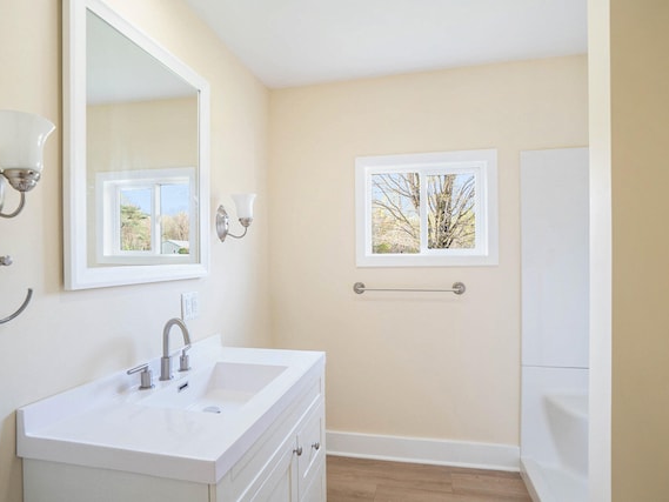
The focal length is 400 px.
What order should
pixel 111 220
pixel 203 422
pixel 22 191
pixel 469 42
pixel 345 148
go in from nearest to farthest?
pixel 22 191 < pixel 203 422 < pixel 111 220 < pixel 469 42 < pixel 345 148

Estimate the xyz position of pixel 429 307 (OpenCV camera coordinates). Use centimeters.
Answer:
(60, 36, 256)

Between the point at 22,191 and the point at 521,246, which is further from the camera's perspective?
the point at 521,246

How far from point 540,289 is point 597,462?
1.33 metres

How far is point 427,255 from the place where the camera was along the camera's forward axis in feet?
8.47

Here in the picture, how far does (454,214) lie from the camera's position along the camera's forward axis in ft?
8.70

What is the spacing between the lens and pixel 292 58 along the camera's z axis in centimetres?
233

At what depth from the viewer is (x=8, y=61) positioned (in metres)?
1.00

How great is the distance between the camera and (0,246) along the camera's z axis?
0.98 meters

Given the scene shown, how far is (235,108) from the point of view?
2275 millimetres

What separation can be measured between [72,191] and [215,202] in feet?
2.94

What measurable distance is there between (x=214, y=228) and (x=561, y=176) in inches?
78.6

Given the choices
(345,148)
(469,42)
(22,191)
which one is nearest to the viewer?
(22,191)

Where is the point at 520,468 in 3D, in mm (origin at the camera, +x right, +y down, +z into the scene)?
(1100, 1292, 2422)

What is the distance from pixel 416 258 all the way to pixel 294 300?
34.1 inches

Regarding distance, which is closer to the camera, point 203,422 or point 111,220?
point 203,422

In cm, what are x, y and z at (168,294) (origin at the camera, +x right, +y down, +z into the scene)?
(-69, 18, 163)

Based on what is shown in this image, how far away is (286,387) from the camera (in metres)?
1.38

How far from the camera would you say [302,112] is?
273 cm

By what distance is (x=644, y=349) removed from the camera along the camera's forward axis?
114cm

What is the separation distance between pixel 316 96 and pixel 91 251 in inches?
75.5

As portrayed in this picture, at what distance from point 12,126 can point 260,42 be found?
1.58m

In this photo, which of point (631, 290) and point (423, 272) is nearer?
point (631, 290)
